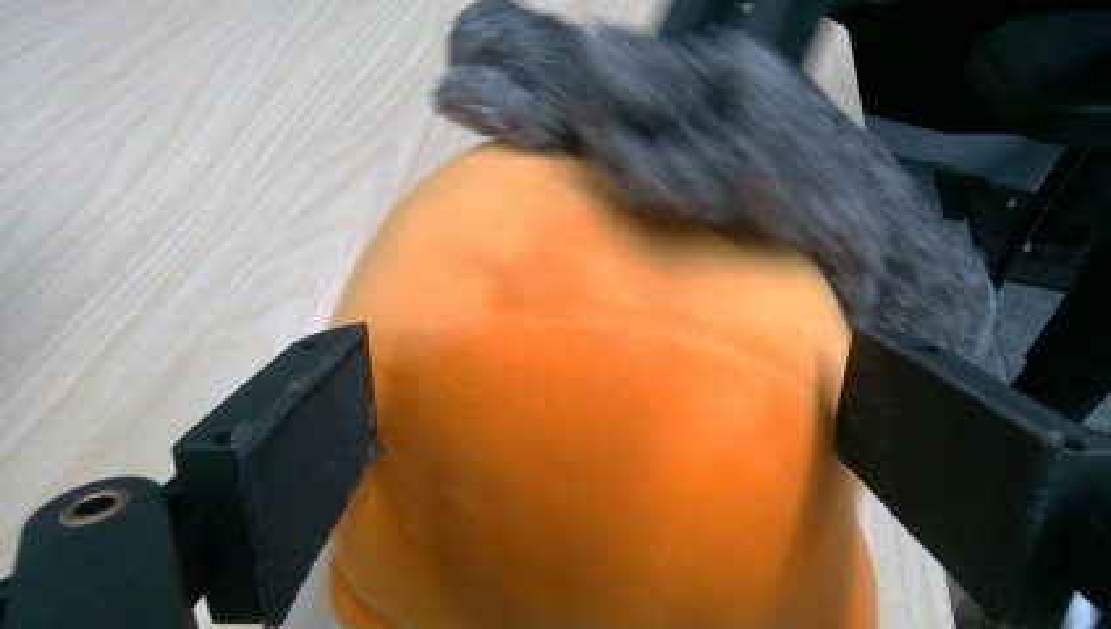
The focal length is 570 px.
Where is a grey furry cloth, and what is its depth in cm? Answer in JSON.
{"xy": [724, 148], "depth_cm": 10.7}
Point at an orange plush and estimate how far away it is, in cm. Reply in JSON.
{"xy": [606, 488], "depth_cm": 9.9}
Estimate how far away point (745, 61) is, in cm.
10.9
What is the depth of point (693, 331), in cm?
10.7
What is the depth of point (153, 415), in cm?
19.1
